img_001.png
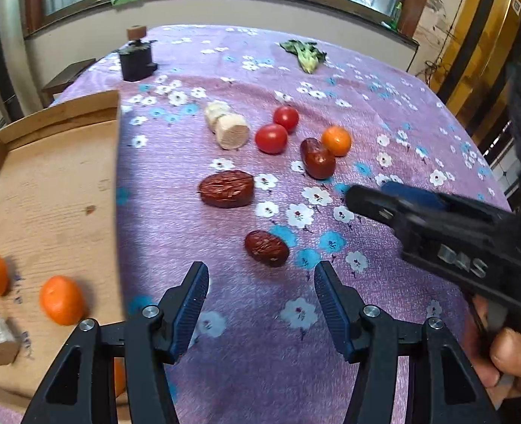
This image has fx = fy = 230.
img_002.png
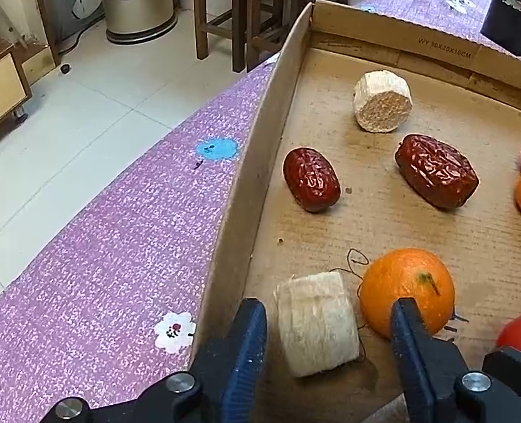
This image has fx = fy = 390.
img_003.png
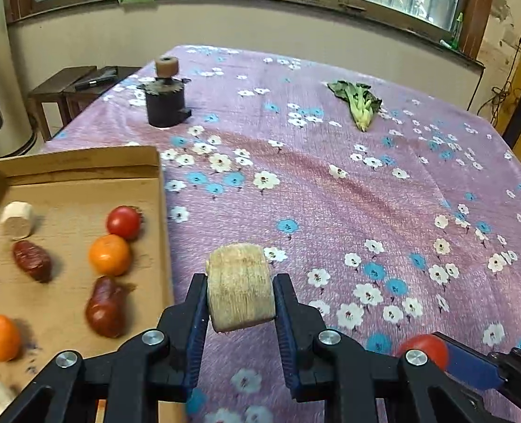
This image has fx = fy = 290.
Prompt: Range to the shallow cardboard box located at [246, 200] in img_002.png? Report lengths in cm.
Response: Looks like 15.2 cm.

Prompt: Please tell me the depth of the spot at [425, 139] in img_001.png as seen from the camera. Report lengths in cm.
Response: 31.5 cm.

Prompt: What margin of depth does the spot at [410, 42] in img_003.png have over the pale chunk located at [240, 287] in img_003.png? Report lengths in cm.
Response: The spot at [410, 42] in img_003.png sits 94.3 cm further back.

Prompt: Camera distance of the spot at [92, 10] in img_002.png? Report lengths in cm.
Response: Around 175.0 cm.

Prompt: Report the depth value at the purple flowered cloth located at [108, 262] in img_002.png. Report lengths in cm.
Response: About 16.7 cm.

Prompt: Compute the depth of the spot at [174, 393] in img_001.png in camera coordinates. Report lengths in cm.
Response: About 10.2 cm from the camera.

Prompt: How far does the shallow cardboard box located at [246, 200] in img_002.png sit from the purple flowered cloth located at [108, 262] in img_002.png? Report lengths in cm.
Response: That's roughly 7.2 cm.

